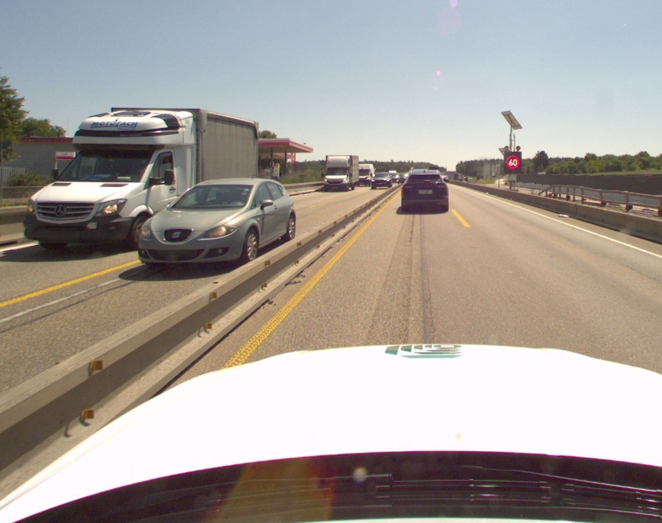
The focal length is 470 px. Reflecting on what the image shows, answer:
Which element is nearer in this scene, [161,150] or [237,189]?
[237,189]

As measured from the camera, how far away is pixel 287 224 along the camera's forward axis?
1045 cm

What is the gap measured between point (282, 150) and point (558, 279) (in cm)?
6097

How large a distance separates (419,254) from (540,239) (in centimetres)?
311

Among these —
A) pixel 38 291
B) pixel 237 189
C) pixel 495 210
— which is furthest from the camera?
pixel 495 210

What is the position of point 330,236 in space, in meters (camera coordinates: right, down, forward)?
(0.06, -0.54, 10.15)

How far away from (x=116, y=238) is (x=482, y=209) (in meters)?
12.5

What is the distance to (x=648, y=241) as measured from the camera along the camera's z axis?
924cm

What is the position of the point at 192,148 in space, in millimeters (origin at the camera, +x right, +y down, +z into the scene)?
(-3349, -2816, 12193)

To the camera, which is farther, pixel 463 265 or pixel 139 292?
pixel 463 265

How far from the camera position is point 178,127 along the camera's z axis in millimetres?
11461

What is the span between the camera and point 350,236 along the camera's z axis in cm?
1133

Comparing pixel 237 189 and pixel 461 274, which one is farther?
pixel 237 189

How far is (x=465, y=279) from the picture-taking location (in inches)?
249

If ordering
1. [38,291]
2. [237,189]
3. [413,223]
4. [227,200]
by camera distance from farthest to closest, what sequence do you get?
[413,223], [227,200], [237,189], [38,291]

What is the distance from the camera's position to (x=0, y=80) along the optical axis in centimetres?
2954

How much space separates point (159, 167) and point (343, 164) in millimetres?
30127

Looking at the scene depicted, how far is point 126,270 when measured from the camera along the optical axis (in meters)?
8.36

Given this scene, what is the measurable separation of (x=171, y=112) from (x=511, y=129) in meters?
27.8

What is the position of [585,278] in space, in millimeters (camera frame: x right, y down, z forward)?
(3540, 278, 6113)

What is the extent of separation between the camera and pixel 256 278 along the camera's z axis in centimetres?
582

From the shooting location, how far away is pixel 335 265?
7878 mm

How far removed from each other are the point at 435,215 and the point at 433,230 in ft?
12.9
